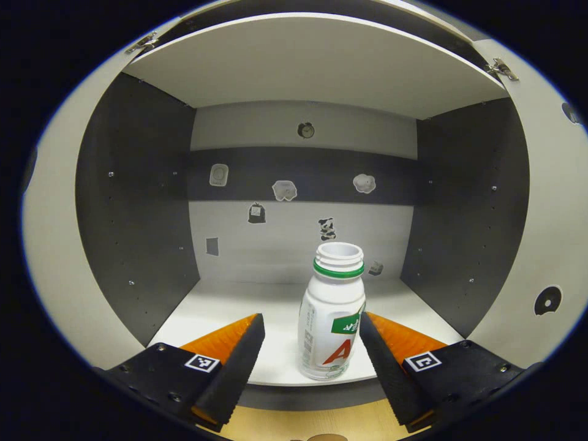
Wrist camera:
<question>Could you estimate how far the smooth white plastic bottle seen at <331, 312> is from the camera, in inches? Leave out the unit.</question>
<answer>5.0</answer>
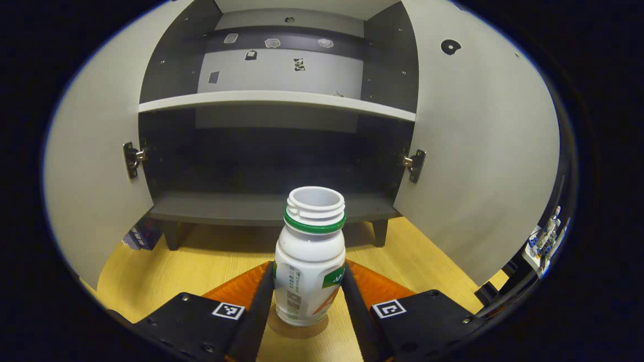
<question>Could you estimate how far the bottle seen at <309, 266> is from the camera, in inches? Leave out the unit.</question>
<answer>3.9</answer>
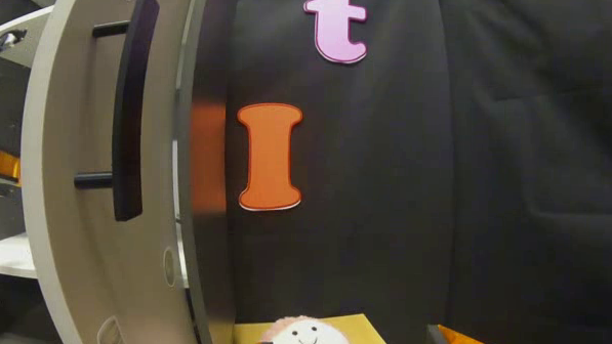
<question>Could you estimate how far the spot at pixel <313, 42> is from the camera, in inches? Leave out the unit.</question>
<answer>34.3</answer>
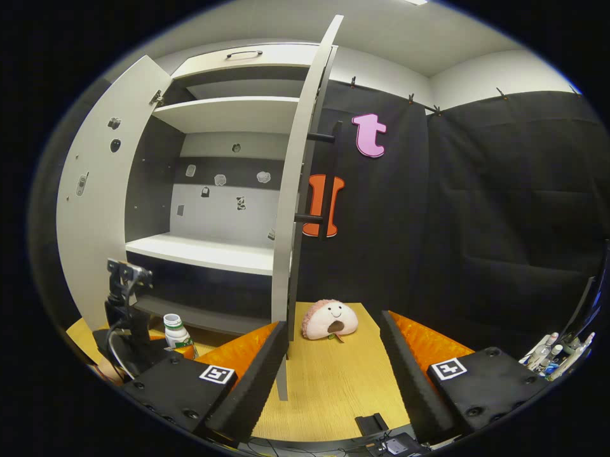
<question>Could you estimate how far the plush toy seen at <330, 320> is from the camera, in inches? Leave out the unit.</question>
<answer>25.2</answer>
